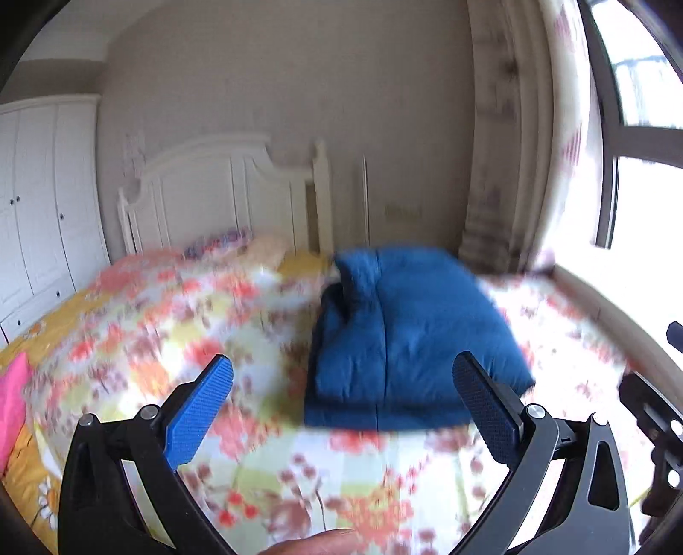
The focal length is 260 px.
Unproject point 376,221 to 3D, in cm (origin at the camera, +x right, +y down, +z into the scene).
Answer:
(16.0, -29.9, 125.1)

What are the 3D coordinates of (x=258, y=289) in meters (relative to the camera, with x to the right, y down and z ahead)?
(-0.202, 0.014, 0.606)

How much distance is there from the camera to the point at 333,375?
23.0 cm

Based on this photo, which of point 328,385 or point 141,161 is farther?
point 141,161

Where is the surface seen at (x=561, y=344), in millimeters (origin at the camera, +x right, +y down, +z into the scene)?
(395, 111, 347)

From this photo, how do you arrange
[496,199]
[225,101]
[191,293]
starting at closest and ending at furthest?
1. [191,293]
2. [496,199]
3. [225,101]

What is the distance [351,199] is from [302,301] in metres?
0.812

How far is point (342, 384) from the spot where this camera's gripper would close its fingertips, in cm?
11.2

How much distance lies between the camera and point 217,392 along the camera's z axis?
0.297ft

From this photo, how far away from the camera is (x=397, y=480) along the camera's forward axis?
0.192 metres

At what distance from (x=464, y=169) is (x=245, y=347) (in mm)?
1195

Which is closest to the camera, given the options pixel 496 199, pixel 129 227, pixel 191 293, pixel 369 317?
pixel 369 317

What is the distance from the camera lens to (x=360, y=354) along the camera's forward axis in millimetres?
244

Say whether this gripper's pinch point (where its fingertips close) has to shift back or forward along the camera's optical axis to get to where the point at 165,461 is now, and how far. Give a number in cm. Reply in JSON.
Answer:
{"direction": "back", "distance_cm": 8.8}

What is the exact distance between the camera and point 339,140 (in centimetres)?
111.7

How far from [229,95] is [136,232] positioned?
1088 mm

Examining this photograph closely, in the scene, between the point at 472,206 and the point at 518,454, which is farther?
the point at 472,206

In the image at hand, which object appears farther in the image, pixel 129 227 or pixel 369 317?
pixel 129 227

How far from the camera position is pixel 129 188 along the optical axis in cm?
129.4

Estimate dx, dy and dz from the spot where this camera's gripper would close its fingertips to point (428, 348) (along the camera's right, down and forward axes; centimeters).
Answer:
(8.5, 3.0, 11.9)

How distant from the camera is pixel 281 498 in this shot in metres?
0.177

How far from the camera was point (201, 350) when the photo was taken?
0.397 meters

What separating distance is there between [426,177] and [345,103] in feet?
1.728

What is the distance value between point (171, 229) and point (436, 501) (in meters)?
1.720

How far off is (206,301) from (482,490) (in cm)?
55.5

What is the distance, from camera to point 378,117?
1.053m

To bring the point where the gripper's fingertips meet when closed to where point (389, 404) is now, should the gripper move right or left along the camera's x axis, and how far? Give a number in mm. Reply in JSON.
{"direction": "right", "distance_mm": 45}
